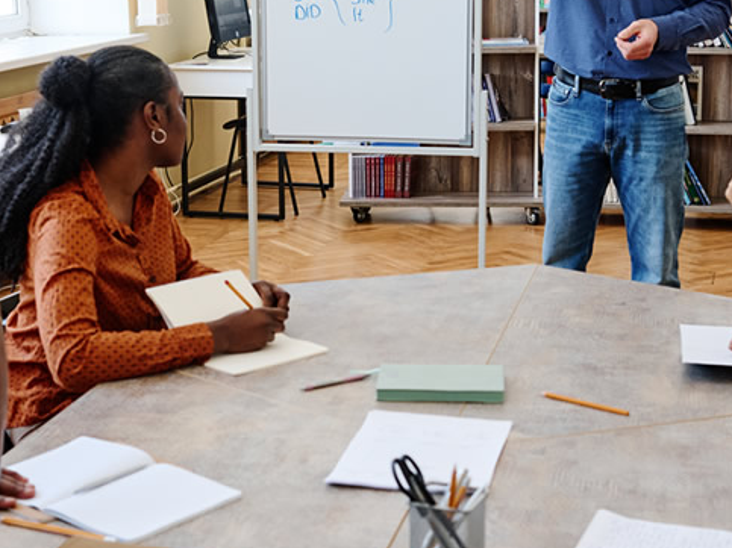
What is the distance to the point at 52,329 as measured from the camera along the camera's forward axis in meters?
2.23

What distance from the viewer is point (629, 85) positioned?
380cm

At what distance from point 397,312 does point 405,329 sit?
0.12 m

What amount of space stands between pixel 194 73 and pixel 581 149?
325 cm

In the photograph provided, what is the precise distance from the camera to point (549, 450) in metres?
1.89

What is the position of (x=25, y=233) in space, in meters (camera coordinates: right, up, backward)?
(-0.61, 0.07, -2.41)

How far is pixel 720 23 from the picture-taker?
385cm

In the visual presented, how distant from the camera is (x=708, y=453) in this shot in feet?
6.17

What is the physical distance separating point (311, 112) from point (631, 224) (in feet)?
3.67

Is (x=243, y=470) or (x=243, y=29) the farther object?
(x=243, y=29)

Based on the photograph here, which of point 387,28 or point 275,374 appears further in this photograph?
point 387,28

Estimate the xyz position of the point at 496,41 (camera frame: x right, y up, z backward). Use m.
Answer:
(0.64, 1.15, -6.63)

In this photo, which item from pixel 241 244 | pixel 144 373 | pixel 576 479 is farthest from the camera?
pixel 241 244

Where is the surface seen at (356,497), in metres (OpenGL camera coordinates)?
(-0.01, -0.29, -1.74)

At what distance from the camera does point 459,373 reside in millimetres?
2170

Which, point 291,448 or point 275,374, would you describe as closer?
point 291,448

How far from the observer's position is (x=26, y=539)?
1623mm

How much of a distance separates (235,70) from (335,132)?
94.6 inches

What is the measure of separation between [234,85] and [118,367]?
15.1 ft

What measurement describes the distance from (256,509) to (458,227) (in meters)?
5.17

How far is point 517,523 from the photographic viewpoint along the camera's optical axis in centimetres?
165

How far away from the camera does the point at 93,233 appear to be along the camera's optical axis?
2.33 metres

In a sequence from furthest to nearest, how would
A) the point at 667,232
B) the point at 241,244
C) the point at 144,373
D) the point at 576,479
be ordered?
the point at 241,244 > the point at 667,232 > the point at 144,373 > the point at 576,479
